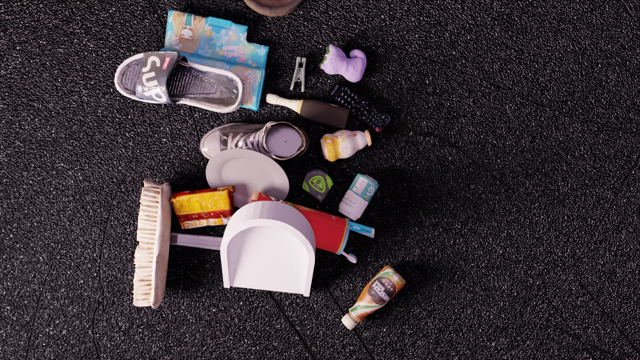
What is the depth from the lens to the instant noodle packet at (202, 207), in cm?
98.8
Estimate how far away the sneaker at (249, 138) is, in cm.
97.0
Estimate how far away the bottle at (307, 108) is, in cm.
101.3
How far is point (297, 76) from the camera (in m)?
1.007
